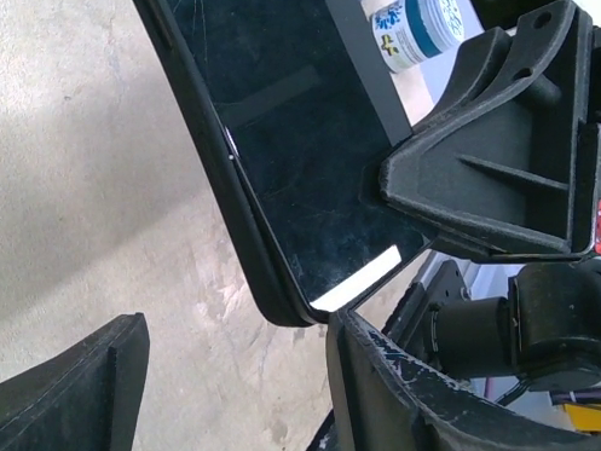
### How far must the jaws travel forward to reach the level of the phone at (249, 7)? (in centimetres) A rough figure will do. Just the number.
6

